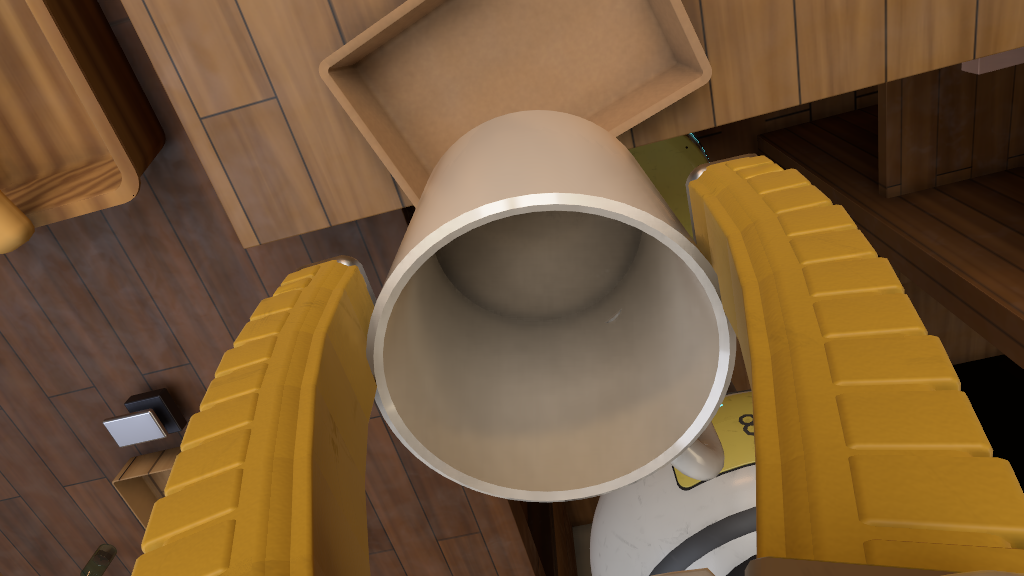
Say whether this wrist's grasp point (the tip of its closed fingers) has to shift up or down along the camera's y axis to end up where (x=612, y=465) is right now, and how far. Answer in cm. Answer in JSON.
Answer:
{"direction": "down", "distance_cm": 5.6}

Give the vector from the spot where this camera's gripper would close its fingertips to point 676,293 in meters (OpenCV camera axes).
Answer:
(0.045, 0.008, 0.025)

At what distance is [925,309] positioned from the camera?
1.86m

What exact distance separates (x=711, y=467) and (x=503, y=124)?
0.12 metres

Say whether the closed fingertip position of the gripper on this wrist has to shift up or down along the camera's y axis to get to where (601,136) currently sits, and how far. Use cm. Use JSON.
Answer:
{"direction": "up", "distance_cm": 4.1}

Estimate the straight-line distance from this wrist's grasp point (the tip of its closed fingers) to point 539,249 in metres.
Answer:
0.07

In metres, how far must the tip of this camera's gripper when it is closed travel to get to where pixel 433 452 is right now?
0.06

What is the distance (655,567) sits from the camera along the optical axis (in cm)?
53.6

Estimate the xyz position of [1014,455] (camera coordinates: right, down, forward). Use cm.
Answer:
(126.7, 42.2, 162.1)

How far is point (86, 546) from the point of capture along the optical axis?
1.13 metres

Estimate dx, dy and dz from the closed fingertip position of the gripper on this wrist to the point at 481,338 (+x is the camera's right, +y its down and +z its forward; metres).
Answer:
(-0.016, 0.025, 0.065)

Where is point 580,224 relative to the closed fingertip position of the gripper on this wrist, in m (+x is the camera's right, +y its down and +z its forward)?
(0.021, -0.017, 0.067)

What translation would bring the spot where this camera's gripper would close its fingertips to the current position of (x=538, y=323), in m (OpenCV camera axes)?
(0.006, 0.020, 0.084)

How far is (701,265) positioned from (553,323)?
113 mm

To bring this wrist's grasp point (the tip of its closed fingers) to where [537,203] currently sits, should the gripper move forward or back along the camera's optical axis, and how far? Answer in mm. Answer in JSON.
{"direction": "back", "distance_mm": 32}

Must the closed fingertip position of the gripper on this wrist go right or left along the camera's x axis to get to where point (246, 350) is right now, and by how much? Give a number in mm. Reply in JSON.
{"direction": "left", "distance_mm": 58}

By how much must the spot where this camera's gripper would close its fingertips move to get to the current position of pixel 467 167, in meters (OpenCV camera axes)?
(-0.017, -0.026, 0.006)

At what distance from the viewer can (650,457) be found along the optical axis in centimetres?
17.3

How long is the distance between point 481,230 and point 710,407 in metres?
0.11

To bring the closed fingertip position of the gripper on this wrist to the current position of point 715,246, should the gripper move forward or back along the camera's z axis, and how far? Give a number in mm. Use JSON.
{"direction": "back", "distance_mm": 28}
